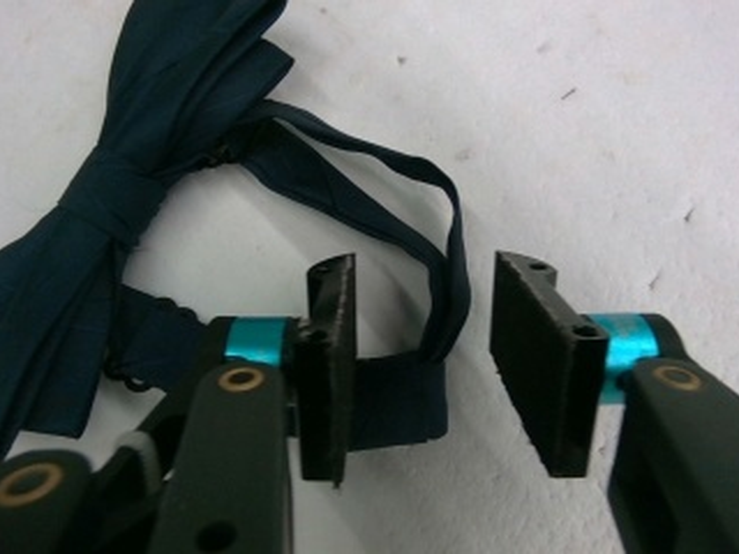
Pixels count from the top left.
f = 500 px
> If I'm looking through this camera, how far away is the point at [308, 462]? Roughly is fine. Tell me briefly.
The point at [308, 462] has a depth from the camera of 72 millimetres.
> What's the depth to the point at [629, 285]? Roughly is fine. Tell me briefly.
Relative to the camera, the point at [629, 285] sits at a depth of 118 millimetres.
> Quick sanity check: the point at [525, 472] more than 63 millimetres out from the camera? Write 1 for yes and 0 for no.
1
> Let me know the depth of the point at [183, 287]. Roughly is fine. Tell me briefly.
The estimated depth of the point at [183, 287] from the camera is 125 millimetres.
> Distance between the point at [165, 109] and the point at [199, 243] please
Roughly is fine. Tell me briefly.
The distance from the point at [165, 109] to the point at [199, 243] is 33 millimetres.
